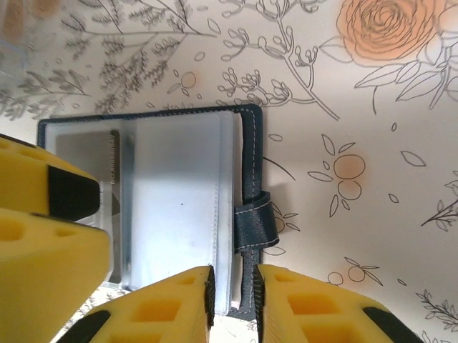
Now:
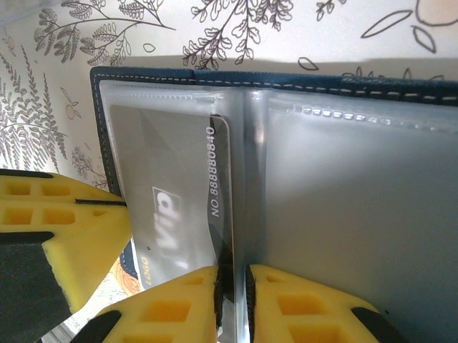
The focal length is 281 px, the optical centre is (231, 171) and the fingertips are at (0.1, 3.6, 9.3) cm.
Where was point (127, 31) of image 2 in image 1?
[62, 98]
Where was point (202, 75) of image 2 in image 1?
[104, 115]
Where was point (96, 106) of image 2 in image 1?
[38, 144]
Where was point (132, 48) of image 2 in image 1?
[64, 107]
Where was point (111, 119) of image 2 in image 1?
[56, 143]
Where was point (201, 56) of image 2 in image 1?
[104, 107]
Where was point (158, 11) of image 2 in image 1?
[82, 88]
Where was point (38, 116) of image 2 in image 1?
out of view
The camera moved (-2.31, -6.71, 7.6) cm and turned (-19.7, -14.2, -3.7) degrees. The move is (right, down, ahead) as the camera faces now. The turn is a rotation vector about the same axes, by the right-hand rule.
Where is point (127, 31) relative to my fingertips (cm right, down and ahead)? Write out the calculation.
In image 1: (62, 98)
Lens distortion: small
With the camera's turn undone = (62, 98) rotated by (19.7, 14.2, 3.7) degrees = (136, -14)
Disparity in y = -14 - 31 = -45 px
Pixels from centre = -14 - 171 = -185 px
Depth = (focal length · move down - pixels from centre · move ahead) / disparity = (281 · (-6.71) - (-185) · 7.6) / (-45) = (-1885.51 - (-1406)) / (-45) = -479.51 / (-45) = 10.7 cm
Right of the camera = (x - centre x) · depth / focal length = (127 - 231) · 10.7 / 281 = -4.0 cm
Down from the camera = (y - centre y) · depth / focal length = (31 - 171) · 10.7 / 281 = -5.3 cm
From the fingertips = (right, down, depth) - fingertips = (-4.0, -5.3, 10.7) - (0.1, 3.6, 9.3) = (-4.1, -8.9, 1.4) cm
Is that point where the fingertips would close? no
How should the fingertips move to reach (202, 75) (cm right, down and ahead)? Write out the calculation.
In image 1: (104, 115)
Lens distortion: small
With the camera's turn undone = (104, 115) rotated by (19.7, 14.2, 3.7) degrees = (177, 5)
Disparity in y = 5 - 75 = -70 px
Pixels from centre = 5 - 171 = -166 px
Depth = (focal length · move down - pixels from centre · move ahead) / disparity = (281 · (-6.71) - (-166) · 7.6) / (-70) = (-1885.51 - (-1261.6)) / (-70) = -623.91 / (-70) = 8.9 cm
Right of the camera = (x - centre x) · depth / focal length = (202 - 231) · 8.9 / 281 = -0.9 cm
Down from the camera = (y - centre y) · depth / focal length = (75 - 171) · 8.9 / 281 = -3.0 cm
From the fingertips = (right, down, depth) - fingertips = (-0.9, -3.0, 8.9) - (0.1, 3.6, 9.3) = (-1.0, -6.6, -0.4) cm
Is that point where the fingertips would close? no
